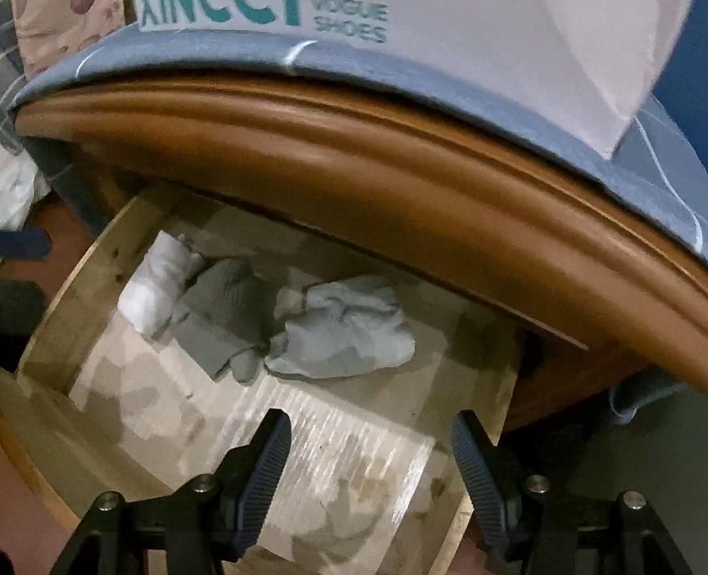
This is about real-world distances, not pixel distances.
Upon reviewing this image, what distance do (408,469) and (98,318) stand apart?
0.33 metres

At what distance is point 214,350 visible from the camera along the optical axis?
0.26 meters

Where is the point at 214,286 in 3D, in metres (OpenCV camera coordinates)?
(-0.117, -0.003, 0.274)

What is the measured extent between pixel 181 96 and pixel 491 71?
0.10 meters

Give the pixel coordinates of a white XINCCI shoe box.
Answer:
(432, 3)

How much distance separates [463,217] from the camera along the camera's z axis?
8.5 cm

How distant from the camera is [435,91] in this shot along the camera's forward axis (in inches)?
3.30

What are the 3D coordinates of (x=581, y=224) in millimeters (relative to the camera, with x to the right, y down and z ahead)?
(58, -18, 74)

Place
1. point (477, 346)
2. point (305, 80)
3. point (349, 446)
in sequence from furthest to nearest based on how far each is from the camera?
point (477, 346) > point (349, 446) > point (305, 80)

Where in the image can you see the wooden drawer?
(67, 295)

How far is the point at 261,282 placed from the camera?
29.4 cm

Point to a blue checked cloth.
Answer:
(674, 182)

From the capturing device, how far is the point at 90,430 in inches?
8.45

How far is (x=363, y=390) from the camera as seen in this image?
0.890 ft

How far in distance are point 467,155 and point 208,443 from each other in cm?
26.8

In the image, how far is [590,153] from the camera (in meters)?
0.08

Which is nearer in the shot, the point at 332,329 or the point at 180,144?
the point at 180,144

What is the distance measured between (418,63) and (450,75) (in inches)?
0.47

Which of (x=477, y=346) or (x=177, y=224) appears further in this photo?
(x=177, y=224)

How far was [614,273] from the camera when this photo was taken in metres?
0.07
